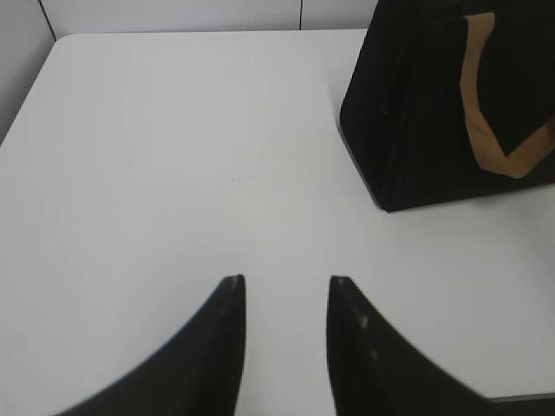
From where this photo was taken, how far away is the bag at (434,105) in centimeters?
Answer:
Approximately 37.5 centimetres.
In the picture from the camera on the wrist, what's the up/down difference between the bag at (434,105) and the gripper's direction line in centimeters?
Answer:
Up 1.0 centimetres.
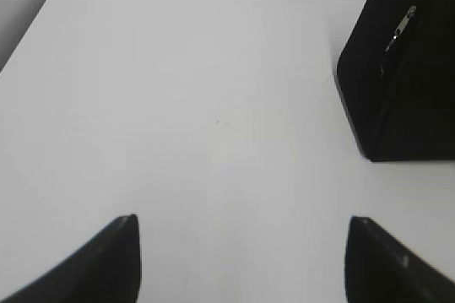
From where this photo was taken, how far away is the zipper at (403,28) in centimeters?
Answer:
Approximately 36.8 centimetres.
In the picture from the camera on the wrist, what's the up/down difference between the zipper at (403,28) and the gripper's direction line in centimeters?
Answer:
Up 2.9 centimetres.
